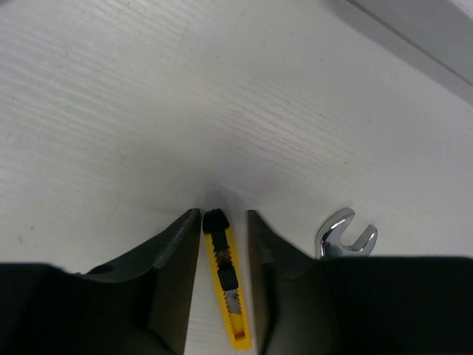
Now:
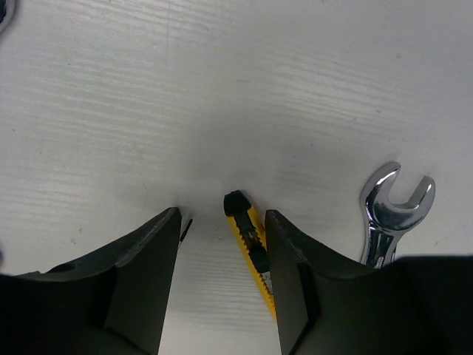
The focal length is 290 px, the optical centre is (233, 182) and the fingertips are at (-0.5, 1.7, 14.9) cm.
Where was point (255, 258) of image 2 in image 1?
[222, 276]
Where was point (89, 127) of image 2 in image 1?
[72, 121]
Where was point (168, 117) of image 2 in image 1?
[160, 129]
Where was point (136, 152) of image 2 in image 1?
[118, 157]
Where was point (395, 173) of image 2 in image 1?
[350, 218]
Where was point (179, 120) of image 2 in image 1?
[170, 135]
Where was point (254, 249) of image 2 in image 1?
[223, 267]
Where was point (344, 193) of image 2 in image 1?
[304, 230]
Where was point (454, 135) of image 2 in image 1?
[397, 195]
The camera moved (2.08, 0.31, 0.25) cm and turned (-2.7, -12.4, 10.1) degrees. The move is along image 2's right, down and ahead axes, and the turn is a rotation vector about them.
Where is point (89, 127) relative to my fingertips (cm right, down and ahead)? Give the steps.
Match in image 1: (72, 121)
Lens distortion: small
With the camera's turn undone = (72, 121) rotated by (2.7, 12.4, -10.1) degrees = (137, 135)
Disparity in x = 137 - 89 = 48 px
Pixels from centre = 137 - 233 = -96 px
Depth = (focal length · move right - pixels from centre · move ahead) / disparity = (290 · 2.08 - (-96) · 0.25) / 48 = (603.2 - (-24)) / 48 = 627.2 / 48 = 13.1 cm
Right of the camera = (x - centre x) · depth / focal length = (89 - 233) · 13.1 / 290 = -6.5 cm
Down from the camera = (y - centre y) · depth / focal length = (127 - 182) · 13.1 / 290 = -2.5 cm
Offset = (right, down, depth) - fingertips = (-6.5, -2.5, 13.1) - (-0.5, 1.7, 14.9) = (-6.0, -4.2, -1.8) cm
Between the fingers? no
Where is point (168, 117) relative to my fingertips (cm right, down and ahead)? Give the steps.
Match in image 1: (160, 129)
Lens distortion: small
With the camera's turn undone = (160, 129) rotated by (2.7, 12.4, -10.1) degrees = (215, 125)
Disparity in x = 215 - 168 = 47 px
Pixels from centre = 215 - 233 = -18 px
Depth = (focal length · move right - pixels from centre · move ahead) / disparity = (290 · 2.08 - (-18) · 0.25) / 47 = (603.2 - (-4.5)) / 47 = 607.7 / 47 = 12.9 cm
Right of the camera = (x - centre x) · depth / focal length = (168 - 233) · 12.9 / 290 = -2.9 cm
Down from the camera = (y - centre y) · depth / focal length = (117 - 182) · 12.9 / 290 = -2.9 cm
Offset = (right, down, depth) - fingertips = (-2.9, -2.9, 12.9) - (-0.5, 1.7, 14.9) = (-2.4, -4.6, -2.0) cm
Between the fingers? no
